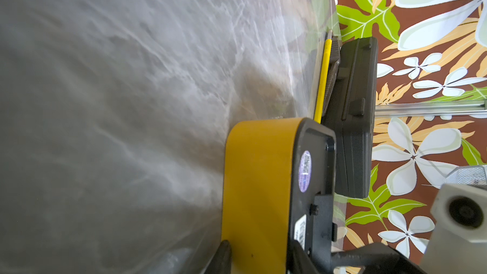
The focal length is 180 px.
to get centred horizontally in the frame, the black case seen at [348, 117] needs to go left.
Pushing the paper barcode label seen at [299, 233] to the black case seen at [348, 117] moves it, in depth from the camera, farther
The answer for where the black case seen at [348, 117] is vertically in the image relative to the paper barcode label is up.
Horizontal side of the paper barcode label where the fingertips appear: left
